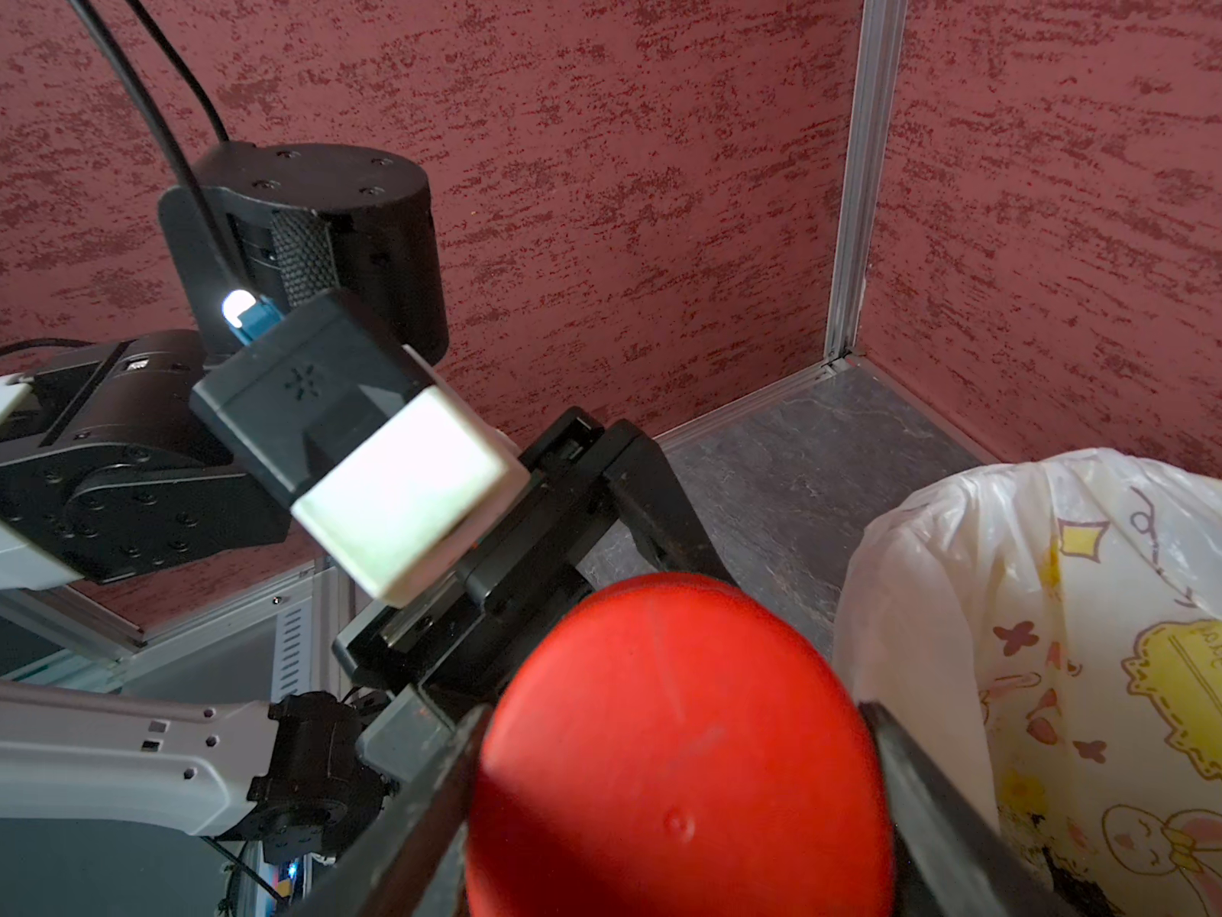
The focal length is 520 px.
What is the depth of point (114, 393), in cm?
17.5
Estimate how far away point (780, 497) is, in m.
0.641
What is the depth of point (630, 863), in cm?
7.3
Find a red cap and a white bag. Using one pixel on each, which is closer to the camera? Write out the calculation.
Red cap: pixel (680, 781), depth ≈ 7.6 cm
White bag: pixel (1184, 759), depth ≈ 26.7 cm
Compare the depths: 7.6 < 26.7
Closer to the camera: red cap
